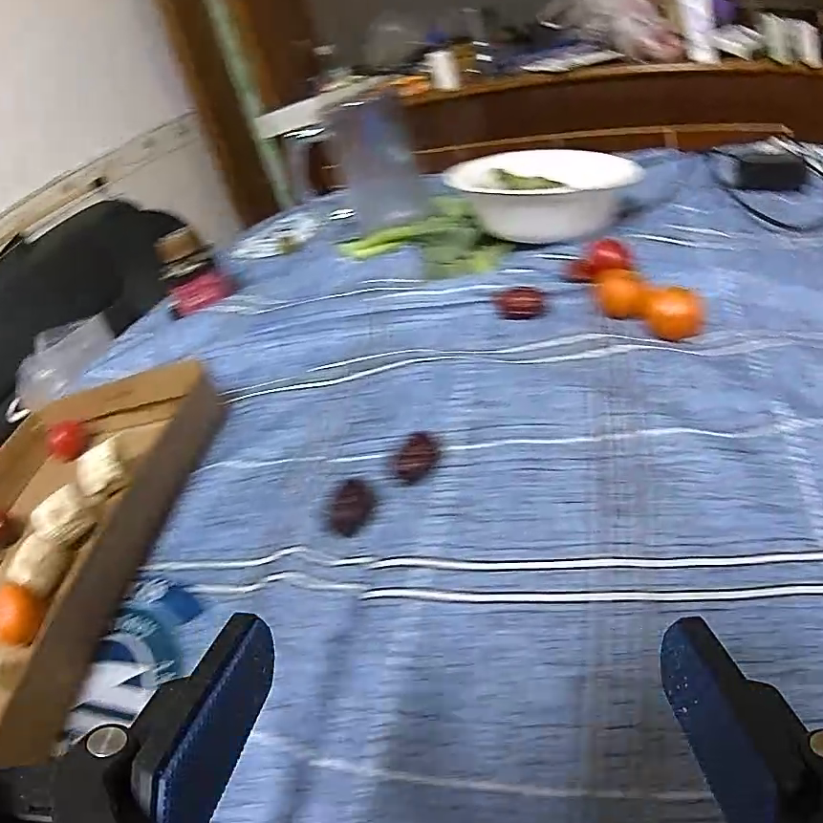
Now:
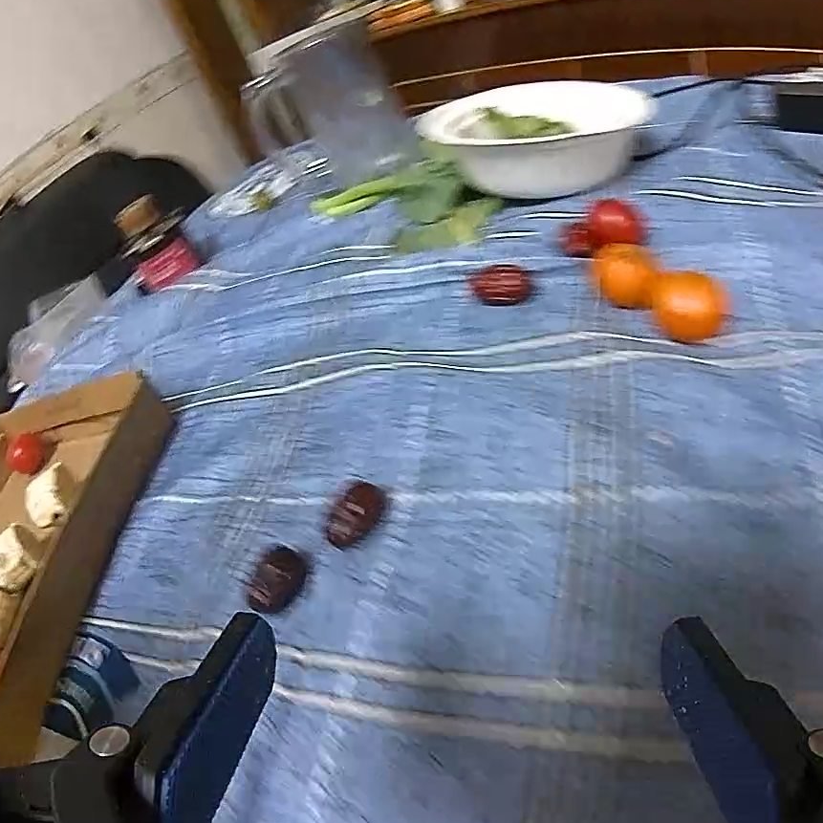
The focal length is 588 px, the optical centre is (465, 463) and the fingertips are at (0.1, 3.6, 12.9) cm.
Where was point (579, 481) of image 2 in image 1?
[599, 428]
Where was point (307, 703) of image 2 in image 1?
[382, 596]
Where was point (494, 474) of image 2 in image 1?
[531, 427]
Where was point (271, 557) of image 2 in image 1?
[344, 493]
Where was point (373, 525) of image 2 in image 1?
[432, 466]
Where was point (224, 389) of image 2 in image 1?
[275, 383]
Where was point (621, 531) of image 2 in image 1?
[635, 458]
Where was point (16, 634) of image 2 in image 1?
[71, 579]
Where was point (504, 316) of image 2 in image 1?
[524, 326]
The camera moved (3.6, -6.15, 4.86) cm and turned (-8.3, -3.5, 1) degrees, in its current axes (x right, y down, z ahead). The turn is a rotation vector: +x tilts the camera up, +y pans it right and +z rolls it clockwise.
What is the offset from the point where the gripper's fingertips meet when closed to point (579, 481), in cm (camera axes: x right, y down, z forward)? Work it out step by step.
In image 1: (599, 428)
Lens distortion: small
Without the rotation = (599, 428) rotated by (8.3, 3.5, -1) degrees = (639, 337)
Disparity in y = 337 - 481 = -144 px
Pixels from centre = 337 - 463 = -126 px
Depth = (focal length · move down - pixels from centre · move ahead) / disparity = (588 · (-6.15) - (-126) · 4.86) / (-144) = (-3616.2 - (-612.36)) / (-144) = -3003.84 / (-144) = 20.9 cm
Right of the camera = (x - centre x) · depth / focal length = (579 - 465) · 20.9 / 588 = 4.1 cm
Down from the camera = (y - centre y) · depth / focal length = (481 - 463) · 20.9 / 588 = 0.6 cm
Offset = (right, down, depth) - fingertips = (4.1, 0.6, 20.9) - (0.1, 3.6, 12.9) = (4.0, -3.0, 8.0) cm
Would closing now pinch that exact spot? no
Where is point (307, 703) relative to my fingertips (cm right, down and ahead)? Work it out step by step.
In image 1: (382, 596)
Lens distortion: too large to triangulate
Depth ≈ 18.2 cm
Right of the camera ≈ -5.3 cm
Down from the camera ≈ 8.1 cm
Offset = (right, down, depth) - fingertips = (-5.3, 8.1, 18.2) - (0.1, 3.6, 12.9) = (-5.4, 4.5, 5.3) cm
Would closing now pinch that exact spot? no
